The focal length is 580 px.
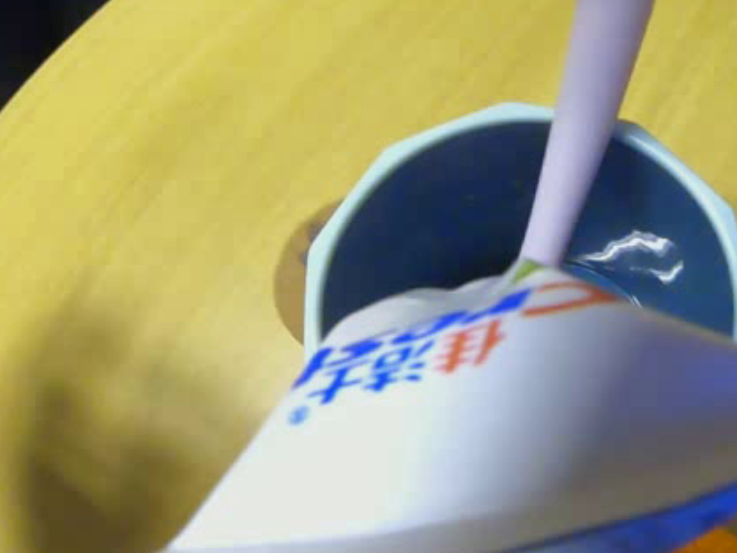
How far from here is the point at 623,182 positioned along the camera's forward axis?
0.310 ft

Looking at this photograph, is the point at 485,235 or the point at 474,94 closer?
the point at 485,235

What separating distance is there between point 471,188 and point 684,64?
20.5 centimetres

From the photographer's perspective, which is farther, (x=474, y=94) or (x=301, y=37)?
(x=301, y=37)

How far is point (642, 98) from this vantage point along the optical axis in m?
0.234

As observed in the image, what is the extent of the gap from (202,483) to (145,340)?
87 mm

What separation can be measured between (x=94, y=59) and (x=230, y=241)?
29.3cm

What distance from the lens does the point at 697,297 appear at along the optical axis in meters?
0.085

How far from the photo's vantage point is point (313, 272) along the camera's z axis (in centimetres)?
10.1

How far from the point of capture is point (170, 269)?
292 mm

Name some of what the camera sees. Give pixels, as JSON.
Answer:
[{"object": "toothpaste", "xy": [509, 444]}, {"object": "toothbrush", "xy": [610, 20]}, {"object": "cup", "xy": [524, 196]}]

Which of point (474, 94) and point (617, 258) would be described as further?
point (474, 94)

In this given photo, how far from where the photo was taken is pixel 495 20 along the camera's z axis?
11.22 inches

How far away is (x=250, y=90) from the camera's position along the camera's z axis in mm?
326

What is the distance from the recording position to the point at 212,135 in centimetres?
32.1

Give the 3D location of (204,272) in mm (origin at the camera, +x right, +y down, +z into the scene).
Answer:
(-85, -1, 283)

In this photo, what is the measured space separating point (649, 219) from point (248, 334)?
0.201m

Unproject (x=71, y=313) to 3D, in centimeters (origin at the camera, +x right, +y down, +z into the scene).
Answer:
(-18.5, 2.8, 31.1)
